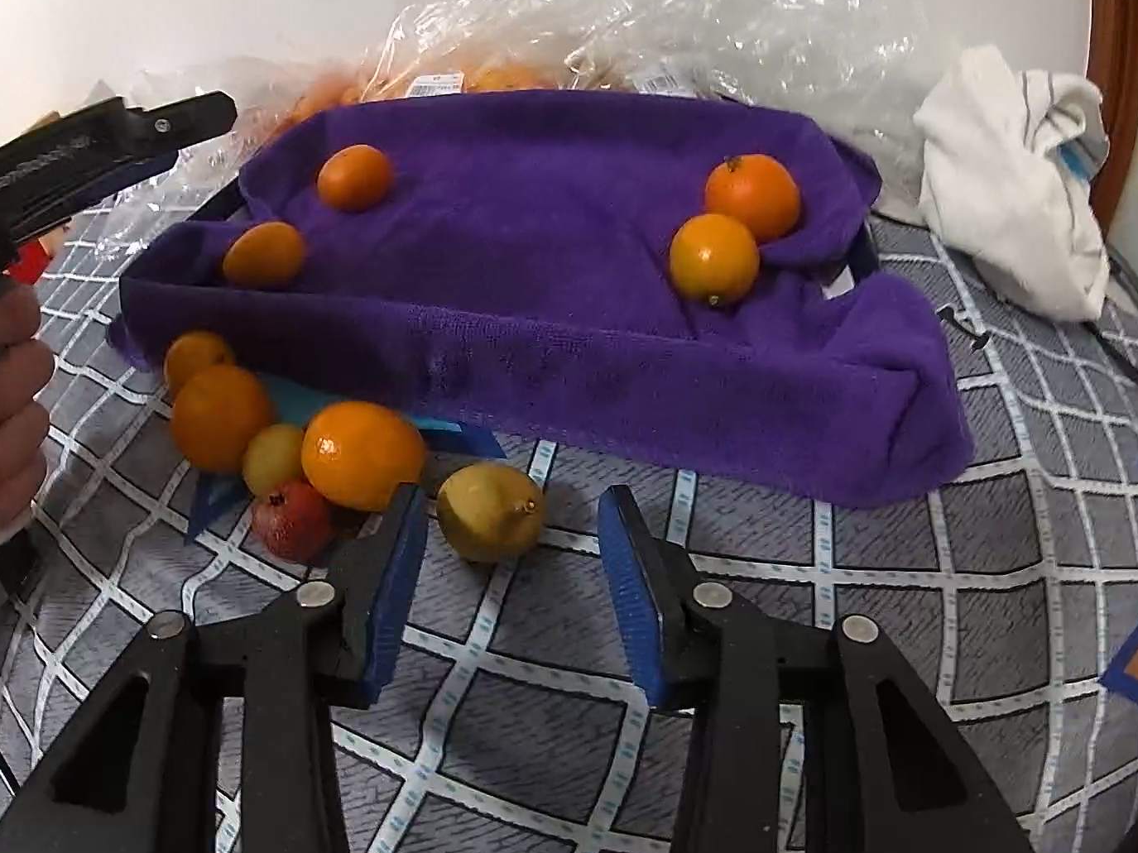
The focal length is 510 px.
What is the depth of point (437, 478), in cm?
15.2
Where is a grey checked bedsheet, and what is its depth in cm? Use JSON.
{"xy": [511, 752], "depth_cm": 9.2}
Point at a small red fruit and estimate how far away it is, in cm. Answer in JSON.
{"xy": [290, 520], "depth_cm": 12.7}
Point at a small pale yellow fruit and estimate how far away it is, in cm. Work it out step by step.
Location: (488, 505)
Edges: (490, 462), (490, 562)
Size in the image = 562 − 462 = 100 px
Actual size ≈ 2.5 cm
Depth = focal length × actual size / size in the image = 510 × 2.5 / 100 = 12.8 cm
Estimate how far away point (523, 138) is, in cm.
28.9
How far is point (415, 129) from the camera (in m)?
0.31
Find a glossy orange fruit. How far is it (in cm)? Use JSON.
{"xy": [750, 188], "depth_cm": 18.1}
